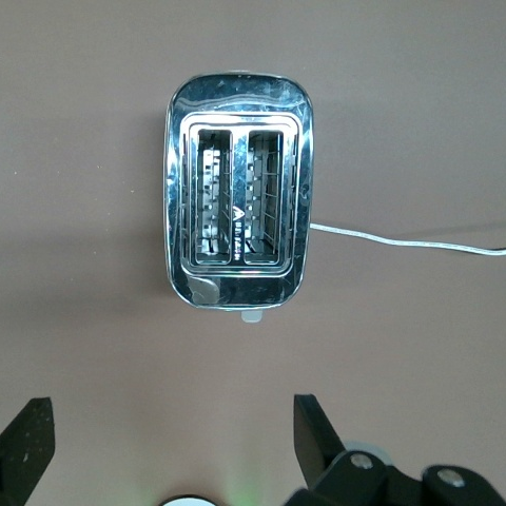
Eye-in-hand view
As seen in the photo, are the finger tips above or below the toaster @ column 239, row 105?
The finger tips appear below the toaster @ column 239, row 105 in the photo.
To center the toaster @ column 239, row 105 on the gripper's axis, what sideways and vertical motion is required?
To line the gripper up with the toaster @ column 239, row 105 in its own frame, it should move 5.2 centimeters to the right and 17.8 centimeters up.
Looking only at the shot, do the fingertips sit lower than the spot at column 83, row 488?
No.
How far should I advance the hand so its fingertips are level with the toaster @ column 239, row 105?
Around 26.3 centimeters to go.
